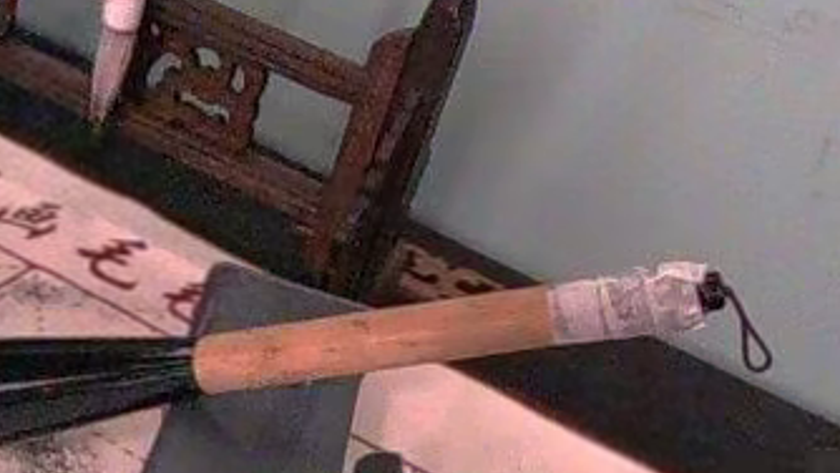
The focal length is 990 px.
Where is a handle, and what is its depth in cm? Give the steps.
Location: (632, 305)
Edges: (194, 372), (701, 293)
Size in pixels = √((701 − 194)² + (372 − 293)²) = 513 px
Real size ≈ 11.1 cm
Distance = focal length × real size / size in pixels = 990 × 11.1 / 513 = 21.4 cm
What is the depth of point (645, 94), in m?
0.41
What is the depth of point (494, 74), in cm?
42.9
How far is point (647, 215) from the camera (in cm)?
43.2
